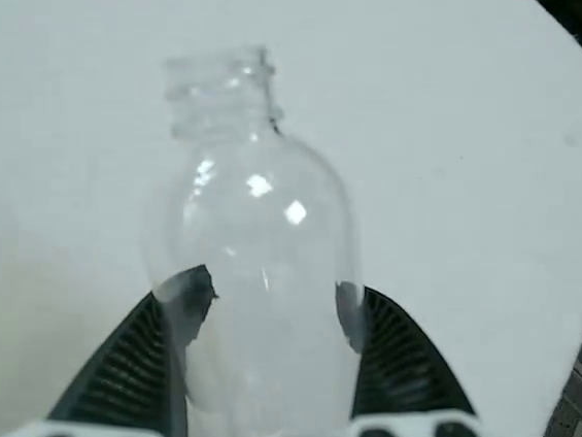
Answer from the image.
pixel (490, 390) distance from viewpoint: 20.7 cm
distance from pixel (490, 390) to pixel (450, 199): 9.1 cm
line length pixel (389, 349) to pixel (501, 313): 14.4 cm
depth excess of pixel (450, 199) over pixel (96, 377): 14.2 cm
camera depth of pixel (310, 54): 24.4 cm
